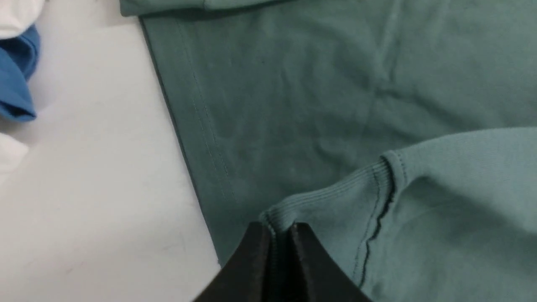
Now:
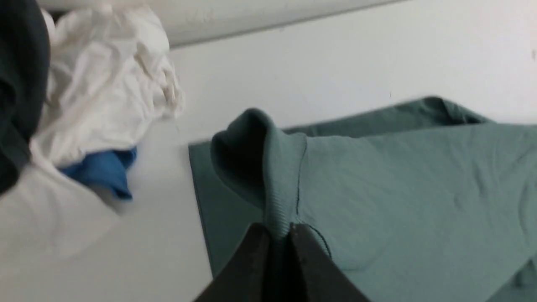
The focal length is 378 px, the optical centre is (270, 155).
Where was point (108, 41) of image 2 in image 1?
out of view
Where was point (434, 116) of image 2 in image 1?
out of view
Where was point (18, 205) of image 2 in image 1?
out of view
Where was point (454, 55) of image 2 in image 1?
out of view
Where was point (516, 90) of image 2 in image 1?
out of view
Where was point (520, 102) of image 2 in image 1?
out of view
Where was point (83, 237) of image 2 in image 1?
out of view
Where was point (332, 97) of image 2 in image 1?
out of view
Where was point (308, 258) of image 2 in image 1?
on the gripper
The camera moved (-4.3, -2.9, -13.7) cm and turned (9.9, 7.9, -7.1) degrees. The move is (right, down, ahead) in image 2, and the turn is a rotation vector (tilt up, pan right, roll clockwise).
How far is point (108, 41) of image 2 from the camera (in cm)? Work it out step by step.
In image 1: out of view, so can't triangulate
Depth ≈ 32.6 cm
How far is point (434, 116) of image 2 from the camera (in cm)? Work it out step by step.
In image 1: out of view, so can't triangulate
Depth ≈ 41.1 cm
